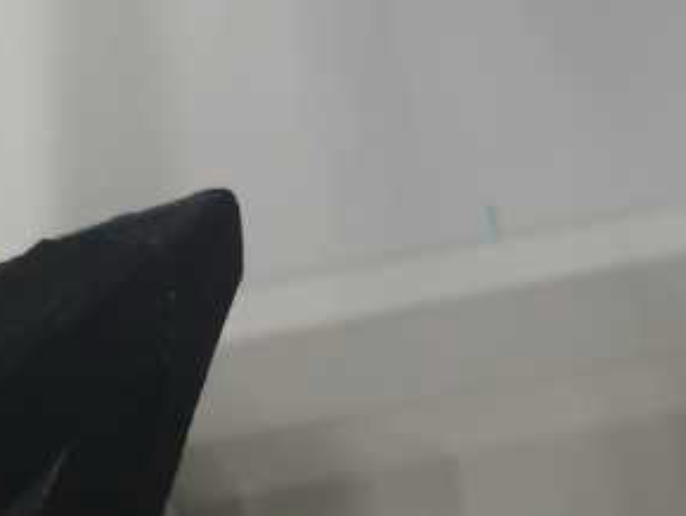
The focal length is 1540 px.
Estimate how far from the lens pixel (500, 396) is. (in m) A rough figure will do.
Estimated at 0.42 meters.
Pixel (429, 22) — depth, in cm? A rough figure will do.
43 centimeters.
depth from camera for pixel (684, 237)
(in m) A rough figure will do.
Depth: 0.38 meters.
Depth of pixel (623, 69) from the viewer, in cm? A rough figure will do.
It's 41 centimeters away.
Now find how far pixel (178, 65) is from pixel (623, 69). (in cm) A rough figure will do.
Roughly 13 centimeters in a straight line.
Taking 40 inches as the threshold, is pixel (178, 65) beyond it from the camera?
No
